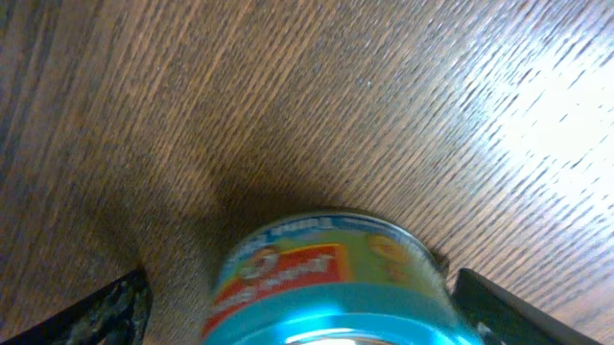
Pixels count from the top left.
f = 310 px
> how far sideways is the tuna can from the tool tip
Right: 0.6 cm.
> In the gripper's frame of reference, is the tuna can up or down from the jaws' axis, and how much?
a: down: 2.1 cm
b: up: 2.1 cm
b: up: 2.1 cm
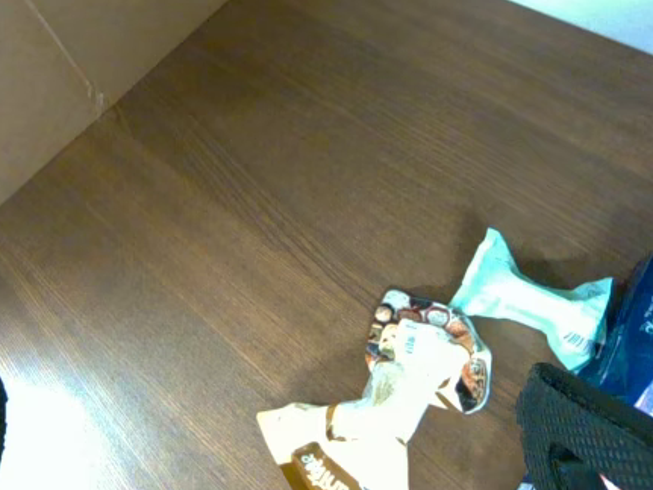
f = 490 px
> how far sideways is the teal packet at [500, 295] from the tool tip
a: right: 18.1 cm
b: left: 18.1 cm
a: right: 18.1 cm
